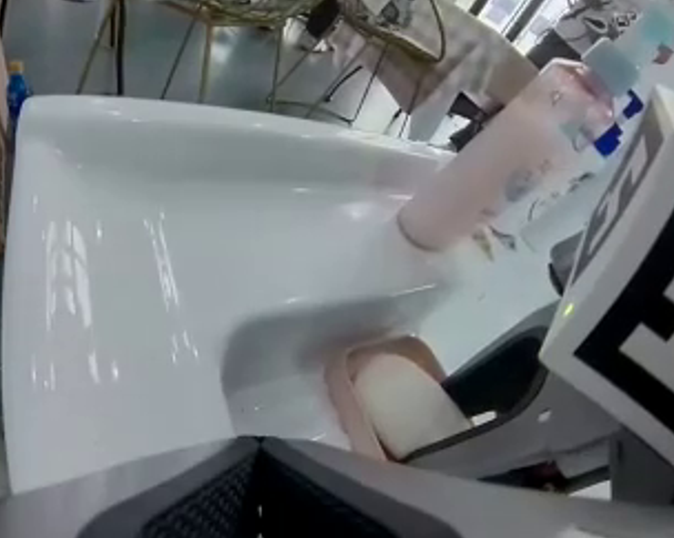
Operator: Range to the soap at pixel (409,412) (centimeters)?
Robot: 18.5 cm
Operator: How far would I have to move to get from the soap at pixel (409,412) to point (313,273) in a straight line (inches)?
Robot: 3.8 in
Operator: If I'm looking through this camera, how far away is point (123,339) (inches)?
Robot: 3.6 in
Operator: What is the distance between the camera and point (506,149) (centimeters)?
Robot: 17.2 cm
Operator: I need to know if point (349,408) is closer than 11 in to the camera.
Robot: yes
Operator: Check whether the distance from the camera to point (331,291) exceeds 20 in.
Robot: no
